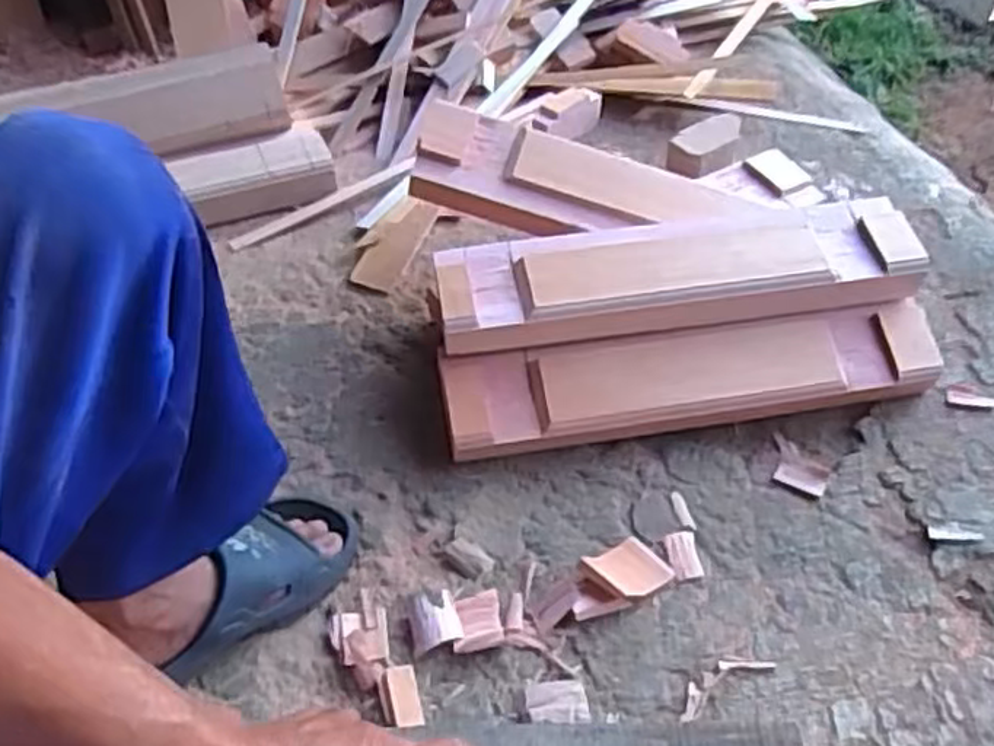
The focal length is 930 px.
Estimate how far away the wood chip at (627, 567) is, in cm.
82.4
